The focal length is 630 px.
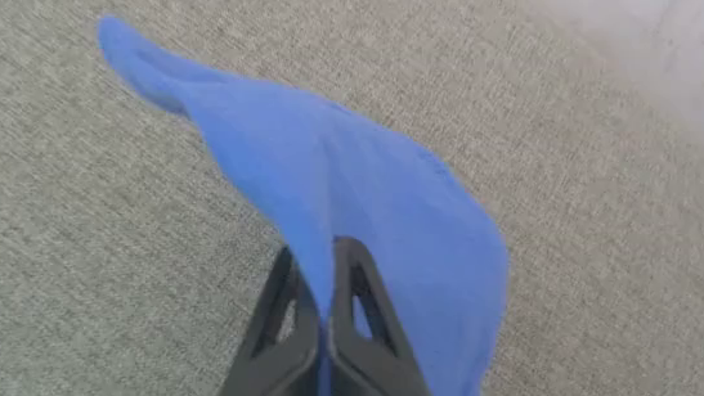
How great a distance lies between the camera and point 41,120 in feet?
0.667

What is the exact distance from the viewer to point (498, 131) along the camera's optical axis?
0.856 feet

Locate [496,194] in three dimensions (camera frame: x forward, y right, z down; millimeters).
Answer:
(244, 54, -1)

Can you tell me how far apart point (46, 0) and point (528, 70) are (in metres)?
0.192

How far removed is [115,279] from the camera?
0.189m

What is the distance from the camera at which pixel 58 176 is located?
19.7cm

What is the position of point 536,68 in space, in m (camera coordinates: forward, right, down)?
(0.273, 0.078, -0.055)

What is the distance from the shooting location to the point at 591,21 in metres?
0.363

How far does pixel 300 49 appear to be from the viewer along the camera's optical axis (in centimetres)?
24.5

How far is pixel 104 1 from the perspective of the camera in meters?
0.229

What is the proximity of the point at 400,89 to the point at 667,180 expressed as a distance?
12.6cm

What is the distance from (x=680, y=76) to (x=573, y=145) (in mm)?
127

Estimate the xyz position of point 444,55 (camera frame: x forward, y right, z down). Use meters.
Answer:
(0.271, 0.039, -0.060)

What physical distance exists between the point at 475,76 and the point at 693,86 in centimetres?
16.0

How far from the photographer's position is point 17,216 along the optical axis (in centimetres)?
18.9

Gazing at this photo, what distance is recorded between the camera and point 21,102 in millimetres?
204

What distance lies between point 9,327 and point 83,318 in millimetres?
19
